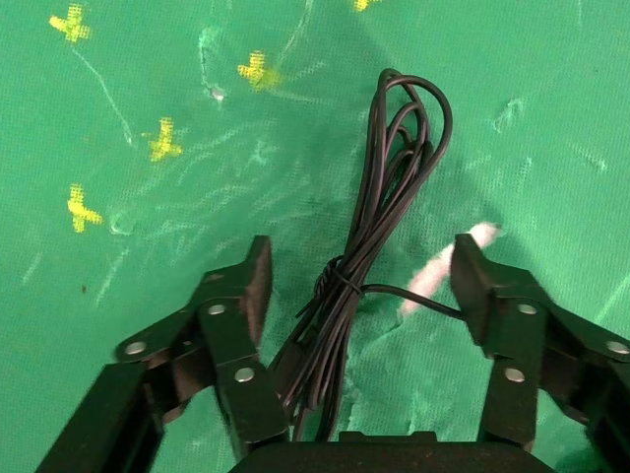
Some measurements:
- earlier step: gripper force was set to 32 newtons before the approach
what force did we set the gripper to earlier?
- 32 newtons
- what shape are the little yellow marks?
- crosses, like plus signs
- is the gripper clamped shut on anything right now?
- no, its jaws are open
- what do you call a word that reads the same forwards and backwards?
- a palindrome
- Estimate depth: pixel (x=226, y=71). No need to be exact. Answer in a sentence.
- The depth is 16 cm.
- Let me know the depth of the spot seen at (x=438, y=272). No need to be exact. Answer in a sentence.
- I'd say 16 cm.
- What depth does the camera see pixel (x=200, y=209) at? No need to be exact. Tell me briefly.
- 16 cm.
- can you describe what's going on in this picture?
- a bundled black cable is lying on a worn green surface, between two dark gripper fingers. there are some yellow marks toward the upper left, and a pale pinkish-white patch shows near the right finger.
